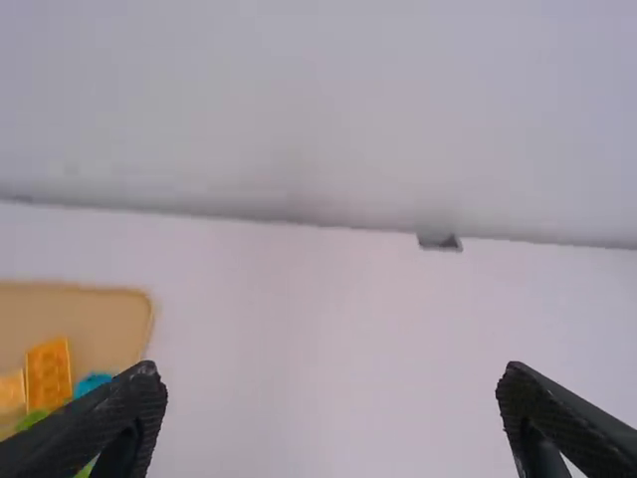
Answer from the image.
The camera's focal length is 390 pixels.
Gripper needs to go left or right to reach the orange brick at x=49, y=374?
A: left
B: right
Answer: A
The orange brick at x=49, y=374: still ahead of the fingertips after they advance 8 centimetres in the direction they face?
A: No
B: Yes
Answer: B
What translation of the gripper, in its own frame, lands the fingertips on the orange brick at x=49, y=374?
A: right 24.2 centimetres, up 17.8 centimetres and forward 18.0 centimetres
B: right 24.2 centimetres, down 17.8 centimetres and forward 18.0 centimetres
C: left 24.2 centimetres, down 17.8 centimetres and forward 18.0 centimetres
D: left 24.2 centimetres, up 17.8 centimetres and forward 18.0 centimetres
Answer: C
